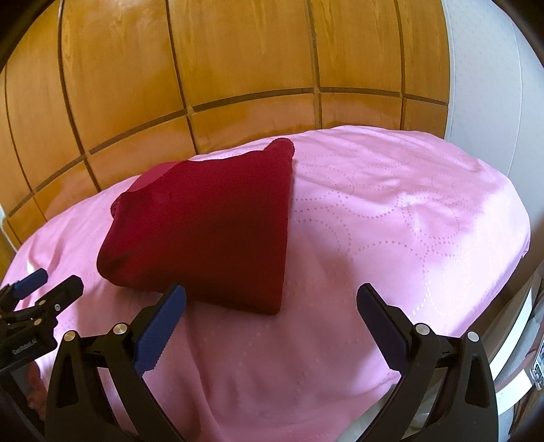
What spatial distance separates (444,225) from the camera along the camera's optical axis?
9.02 inches

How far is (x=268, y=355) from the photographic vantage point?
0.496 ft

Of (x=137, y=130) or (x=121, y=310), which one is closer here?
(x=121, y=310)

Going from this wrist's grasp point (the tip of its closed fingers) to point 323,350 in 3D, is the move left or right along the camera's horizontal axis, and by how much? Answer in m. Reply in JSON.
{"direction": "right", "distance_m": 0.042}

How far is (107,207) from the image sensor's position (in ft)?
1.29

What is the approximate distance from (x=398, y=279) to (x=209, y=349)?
7.75 inches

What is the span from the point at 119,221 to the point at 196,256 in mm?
121

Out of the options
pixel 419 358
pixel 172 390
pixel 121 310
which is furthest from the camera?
pixel 121 310

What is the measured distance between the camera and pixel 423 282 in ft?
0.58

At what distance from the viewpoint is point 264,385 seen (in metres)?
0.13

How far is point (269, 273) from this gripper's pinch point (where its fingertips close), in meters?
0.05

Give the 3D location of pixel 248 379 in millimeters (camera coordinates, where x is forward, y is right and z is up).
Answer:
(137, -19, -124)

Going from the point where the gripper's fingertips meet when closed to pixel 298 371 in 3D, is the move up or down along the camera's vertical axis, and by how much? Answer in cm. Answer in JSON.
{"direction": "down", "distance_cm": 8.0}

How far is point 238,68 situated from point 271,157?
38.9cm

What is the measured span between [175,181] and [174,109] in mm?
358

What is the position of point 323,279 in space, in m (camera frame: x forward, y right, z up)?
(0.200, 0.052, -0.052)

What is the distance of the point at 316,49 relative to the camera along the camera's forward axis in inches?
17.34

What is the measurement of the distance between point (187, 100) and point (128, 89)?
7.40 inches

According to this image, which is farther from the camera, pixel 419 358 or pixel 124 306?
pixel 124 306

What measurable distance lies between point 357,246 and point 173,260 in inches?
7.70

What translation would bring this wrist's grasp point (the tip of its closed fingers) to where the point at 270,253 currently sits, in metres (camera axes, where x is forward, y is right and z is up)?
(0.060, -0.002, 0.013)

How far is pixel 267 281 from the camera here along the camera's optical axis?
176 millimetres

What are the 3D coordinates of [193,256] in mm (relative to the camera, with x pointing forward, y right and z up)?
(179, -70, -26)

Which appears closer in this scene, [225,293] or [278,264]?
[225,293]

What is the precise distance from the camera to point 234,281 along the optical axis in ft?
0.55

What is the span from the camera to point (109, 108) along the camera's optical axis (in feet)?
1.29

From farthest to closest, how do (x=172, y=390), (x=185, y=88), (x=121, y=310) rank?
1. (x=185, y=88)
2. (x=121, y=310)
3. (x=172, y=390)
